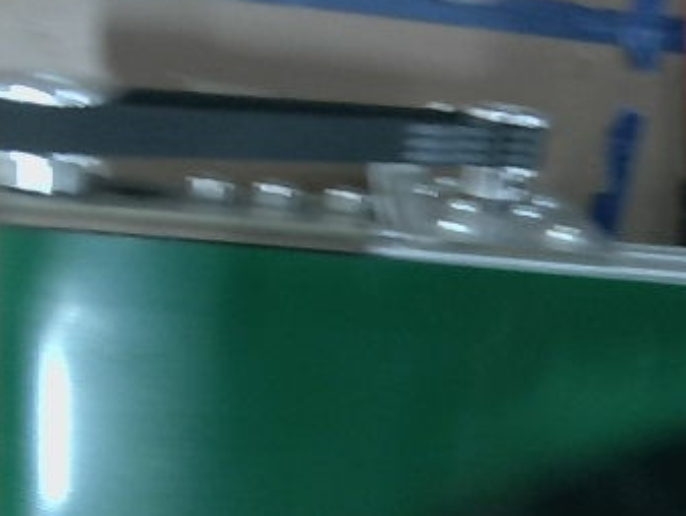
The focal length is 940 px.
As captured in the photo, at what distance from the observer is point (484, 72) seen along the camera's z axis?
25.6cm

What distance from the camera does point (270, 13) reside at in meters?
0.250

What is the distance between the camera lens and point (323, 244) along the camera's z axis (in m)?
0.195

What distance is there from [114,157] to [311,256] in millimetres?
44

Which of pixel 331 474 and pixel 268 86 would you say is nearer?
pixel 331 474

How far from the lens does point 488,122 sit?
0.719 ft

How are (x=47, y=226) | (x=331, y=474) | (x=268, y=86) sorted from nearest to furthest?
(x=47, y=226) → (x=331, y=474) → (x=268, y=86)

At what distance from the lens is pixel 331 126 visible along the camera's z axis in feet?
0.679

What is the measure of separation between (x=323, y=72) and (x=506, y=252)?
8.3 centimetres

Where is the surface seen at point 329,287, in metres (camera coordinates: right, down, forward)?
(-0.003, 0.006, 0.198)

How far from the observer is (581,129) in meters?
0.262

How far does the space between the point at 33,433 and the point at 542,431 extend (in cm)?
11.1

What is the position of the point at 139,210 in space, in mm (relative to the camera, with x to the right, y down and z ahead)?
(-41, -9, 192)

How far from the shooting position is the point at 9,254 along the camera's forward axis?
193mm

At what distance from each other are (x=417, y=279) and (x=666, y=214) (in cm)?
10.9

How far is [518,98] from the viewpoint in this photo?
25.9 centimetres

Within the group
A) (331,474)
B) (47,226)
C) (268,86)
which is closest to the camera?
(47,226)

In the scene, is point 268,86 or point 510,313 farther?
point 268,86

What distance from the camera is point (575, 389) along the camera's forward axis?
0.207 meters

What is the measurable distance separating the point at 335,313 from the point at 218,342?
25 mm

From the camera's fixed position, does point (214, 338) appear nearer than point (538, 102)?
Yes

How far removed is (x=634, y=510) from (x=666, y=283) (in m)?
0.084

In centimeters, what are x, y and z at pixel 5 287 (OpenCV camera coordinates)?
(-6.8, 0.6, 19.5)
